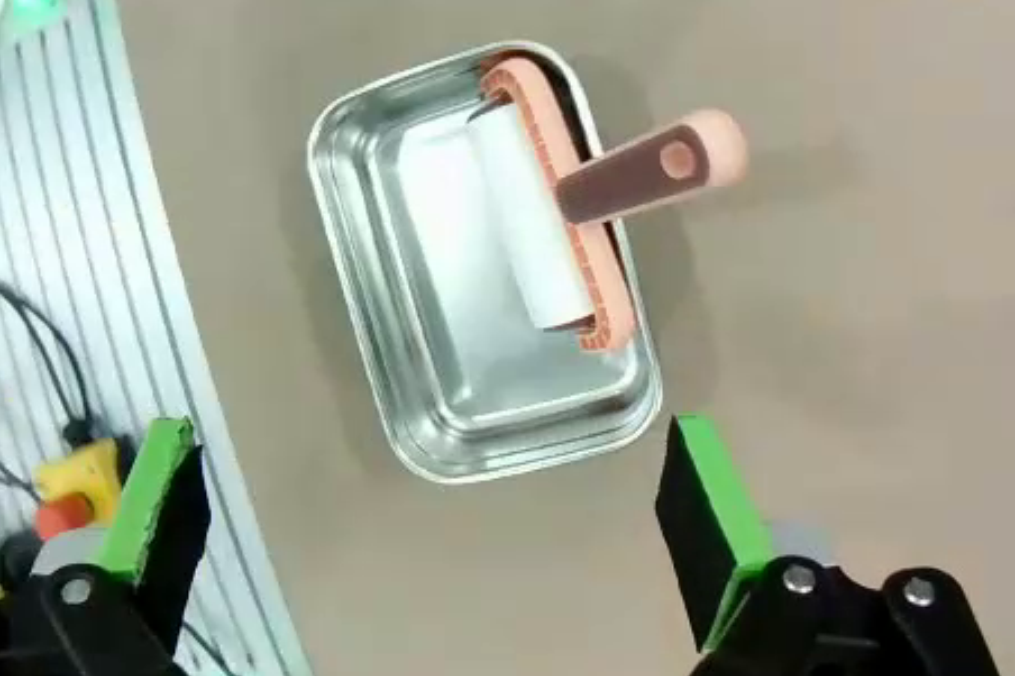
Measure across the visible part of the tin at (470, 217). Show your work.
True size: about 18.5 cm
Opposite edges: (429, 66), (539, 469)
Apparent size = sqrt((539 - 429)^2 + (469 - 66)^2) = 418 px
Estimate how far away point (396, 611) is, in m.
0.430
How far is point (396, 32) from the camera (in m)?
0.411
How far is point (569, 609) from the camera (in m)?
0.408
